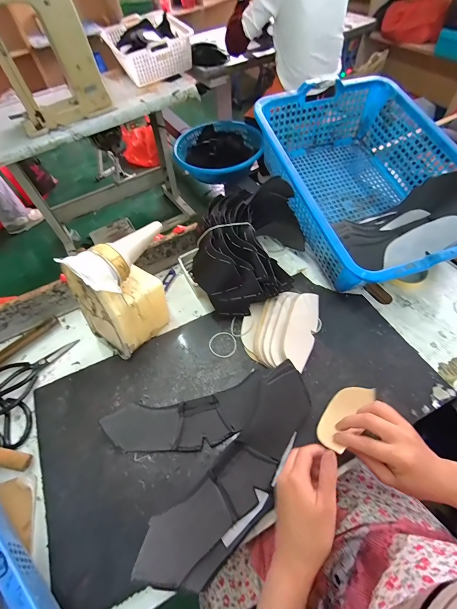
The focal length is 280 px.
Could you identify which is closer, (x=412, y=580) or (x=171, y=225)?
(x=412, y=580)

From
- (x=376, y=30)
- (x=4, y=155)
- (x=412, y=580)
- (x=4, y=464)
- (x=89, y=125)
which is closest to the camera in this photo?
(x=412, y=580)

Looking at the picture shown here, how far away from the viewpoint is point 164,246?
2.108 ft

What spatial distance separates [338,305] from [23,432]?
0.639 metres

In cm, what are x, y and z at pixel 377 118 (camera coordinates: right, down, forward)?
(37.5, -46.6, 71.2)

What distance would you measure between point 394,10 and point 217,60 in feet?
3.959

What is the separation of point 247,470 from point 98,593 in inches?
9.33

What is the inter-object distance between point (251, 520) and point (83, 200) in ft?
6.469

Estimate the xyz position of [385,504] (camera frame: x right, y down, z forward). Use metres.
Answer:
(0.245, 0.310, 0.440)

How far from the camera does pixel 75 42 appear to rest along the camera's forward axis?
3.496 feet

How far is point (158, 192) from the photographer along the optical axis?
2.047 metres

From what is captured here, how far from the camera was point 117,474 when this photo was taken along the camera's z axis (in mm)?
440

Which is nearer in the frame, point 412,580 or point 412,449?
point 412,580

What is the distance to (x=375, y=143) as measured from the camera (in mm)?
732

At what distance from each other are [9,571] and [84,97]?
1493mm

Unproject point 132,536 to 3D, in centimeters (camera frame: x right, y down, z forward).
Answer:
(-13.4, 32.5, 39.6)

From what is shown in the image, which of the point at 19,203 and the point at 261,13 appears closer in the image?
the point at 261,13

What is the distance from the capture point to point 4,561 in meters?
0.292

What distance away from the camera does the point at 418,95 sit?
6.815ft

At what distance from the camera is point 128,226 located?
72.60 inches

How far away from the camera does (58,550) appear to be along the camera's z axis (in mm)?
395

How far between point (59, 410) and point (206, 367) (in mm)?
271

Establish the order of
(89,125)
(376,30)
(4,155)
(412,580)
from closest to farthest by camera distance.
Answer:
(412,580), (4,155), (89,125), (376,30)
